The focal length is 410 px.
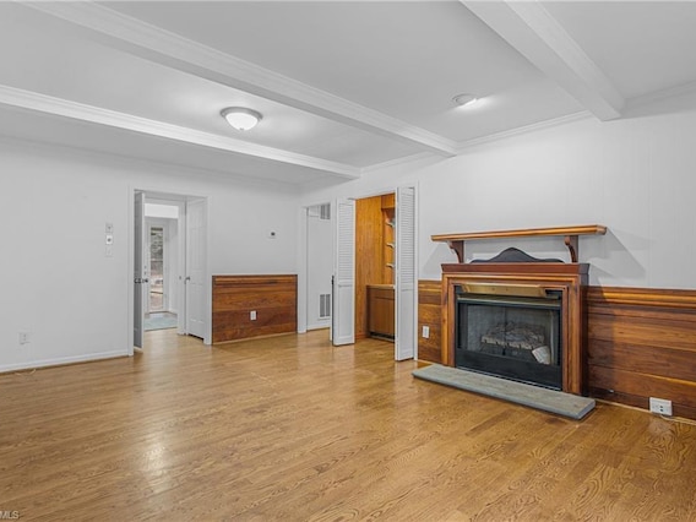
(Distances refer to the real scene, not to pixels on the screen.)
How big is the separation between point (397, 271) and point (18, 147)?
173 inches

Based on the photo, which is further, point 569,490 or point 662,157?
point 662,157

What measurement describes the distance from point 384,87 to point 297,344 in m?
3.82

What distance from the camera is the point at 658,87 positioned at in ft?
10.0

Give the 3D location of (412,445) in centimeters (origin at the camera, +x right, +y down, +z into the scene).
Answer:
(41, 117, 260)

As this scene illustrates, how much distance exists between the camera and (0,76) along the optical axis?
3031 mm

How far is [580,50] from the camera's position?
2.54 meters

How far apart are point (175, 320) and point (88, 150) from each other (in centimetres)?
419

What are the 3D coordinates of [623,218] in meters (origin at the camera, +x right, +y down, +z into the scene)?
(2.26, -0.35, 3.32)

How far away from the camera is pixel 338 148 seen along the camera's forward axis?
15.9ft

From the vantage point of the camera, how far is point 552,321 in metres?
3.59

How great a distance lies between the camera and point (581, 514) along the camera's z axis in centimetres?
188

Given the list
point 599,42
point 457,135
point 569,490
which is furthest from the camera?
point 457,135

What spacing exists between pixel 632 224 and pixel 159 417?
3.99 m

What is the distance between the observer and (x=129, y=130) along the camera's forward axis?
12.6ft

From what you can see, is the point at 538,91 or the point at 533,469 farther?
the point at 538,91

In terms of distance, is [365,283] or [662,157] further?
[365,283]

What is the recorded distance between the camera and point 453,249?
4.39 m

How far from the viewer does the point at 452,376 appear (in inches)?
156

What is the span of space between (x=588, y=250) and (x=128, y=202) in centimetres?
520

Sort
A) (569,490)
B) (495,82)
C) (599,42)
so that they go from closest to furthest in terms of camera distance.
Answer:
(569,490) < (599,42) < (495,82)

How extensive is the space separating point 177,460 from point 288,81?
259 centimetres

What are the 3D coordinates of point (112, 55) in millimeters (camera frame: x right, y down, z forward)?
(-1532, -1335, 2713)
